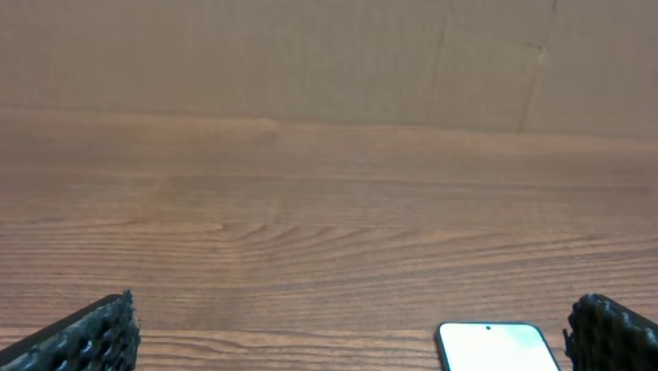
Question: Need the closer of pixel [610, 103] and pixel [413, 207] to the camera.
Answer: Pixel [413, 207]

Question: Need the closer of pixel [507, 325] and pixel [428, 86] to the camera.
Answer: Pixel [507, 325]

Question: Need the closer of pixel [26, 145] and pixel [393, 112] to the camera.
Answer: Pixel [26, 145]

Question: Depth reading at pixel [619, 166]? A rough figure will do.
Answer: Approximately 55 cm

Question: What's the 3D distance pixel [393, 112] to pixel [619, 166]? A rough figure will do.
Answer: Approximately 31 cm

